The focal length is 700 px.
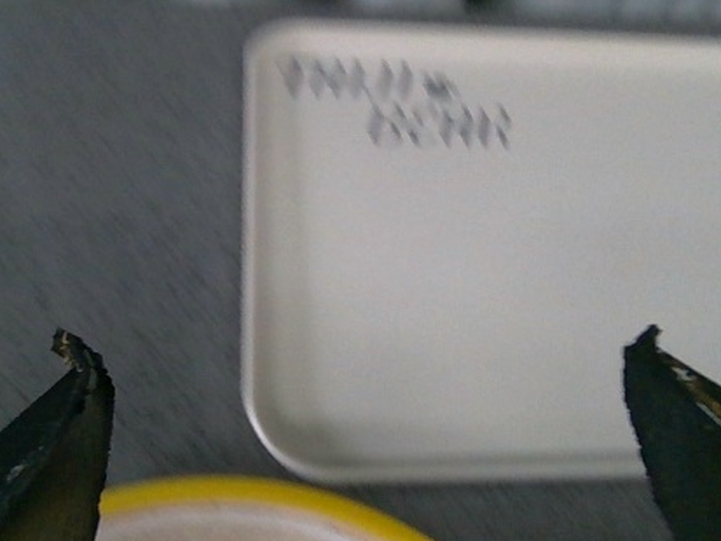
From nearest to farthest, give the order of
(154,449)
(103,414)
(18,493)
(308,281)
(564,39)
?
(18,493)
(103,414)
(154,449)
(308,281)
(564,39)

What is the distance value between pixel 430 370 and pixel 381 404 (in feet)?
0.09

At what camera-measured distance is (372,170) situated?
0.37m

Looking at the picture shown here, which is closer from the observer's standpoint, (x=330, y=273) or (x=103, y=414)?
(x=103, y=414)

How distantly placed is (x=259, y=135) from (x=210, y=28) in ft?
0.35

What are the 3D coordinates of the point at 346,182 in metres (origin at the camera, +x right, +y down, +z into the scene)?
(-0.008, -0.046, 0.360)

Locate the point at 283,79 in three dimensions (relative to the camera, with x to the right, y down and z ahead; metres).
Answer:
(-0.045, -0.112, 0.401)

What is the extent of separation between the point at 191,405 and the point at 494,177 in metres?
0.21

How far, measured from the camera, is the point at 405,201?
0.36 meters

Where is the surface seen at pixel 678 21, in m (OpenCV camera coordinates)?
(0.221, -0.174, 0.495)

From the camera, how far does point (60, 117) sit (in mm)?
355

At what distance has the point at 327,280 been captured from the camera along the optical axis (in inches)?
12.42

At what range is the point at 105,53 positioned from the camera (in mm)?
393

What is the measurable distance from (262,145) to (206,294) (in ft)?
0.33

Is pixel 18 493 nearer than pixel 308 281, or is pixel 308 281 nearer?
pixel 18 493

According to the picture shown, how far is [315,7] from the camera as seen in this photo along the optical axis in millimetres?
438

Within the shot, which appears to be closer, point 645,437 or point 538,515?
point 645,437

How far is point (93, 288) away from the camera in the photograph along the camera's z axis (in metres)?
0.29

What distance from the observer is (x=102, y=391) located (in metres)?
0.09

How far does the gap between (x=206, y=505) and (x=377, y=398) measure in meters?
0.10

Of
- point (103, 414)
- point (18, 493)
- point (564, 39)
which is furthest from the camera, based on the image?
point (564, 39)

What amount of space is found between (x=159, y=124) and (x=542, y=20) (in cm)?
27.4

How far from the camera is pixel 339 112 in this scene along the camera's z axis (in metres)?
0.39
